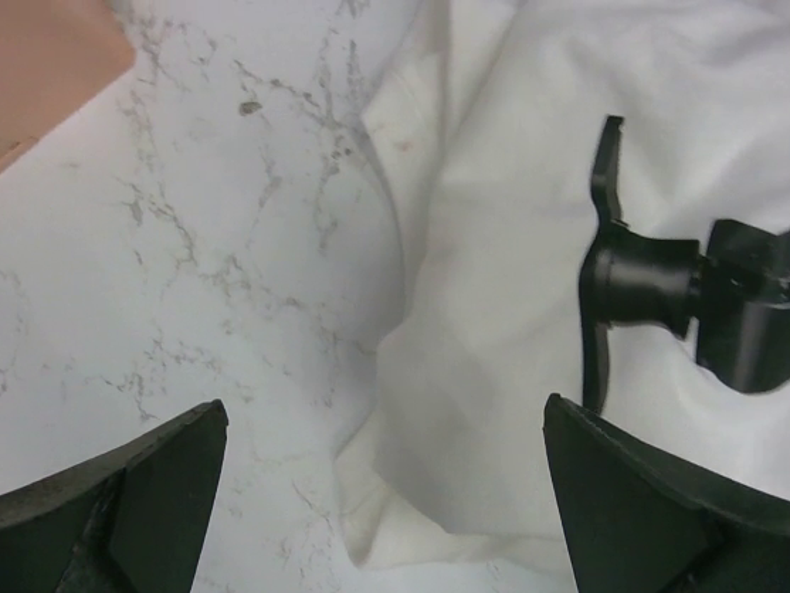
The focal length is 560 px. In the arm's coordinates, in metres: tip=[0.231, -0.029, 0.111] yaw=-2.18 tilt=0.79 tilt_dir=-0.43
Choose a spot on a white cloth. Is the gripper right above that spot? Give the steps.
White cloth: at (498, 92)
Spot straight below the gripper: (407, 382)
Offset right in the picture ~ 0.031 m
Offset up in the picture ~ 0.104 m
Picture right, in the arm's axes = (cos(yaw), sin(yaw)) = (cos(-2.18), sin(-2.18)) = (-0.572, -0.820)
Picture up, in the arm's axes = (-sin(yaw), cos(yaw)) = (0.820, -0.572)
Move = offset right * picture right + offset up * picture up = 0.031 * (-0.572, -0.820) + 0.104 * (0.820, -0.572) = (0.068, -0.085) m
Target = tip + move = (0.231, -0.029) + (0.068, -0.085) = (0.299, -0.114) m
Length of the move = sqrt(0.068**2 + (-0.085)**2) = 0.109 m
Lined up (within 0.02 m)? 0.109 >= 0.02, so no
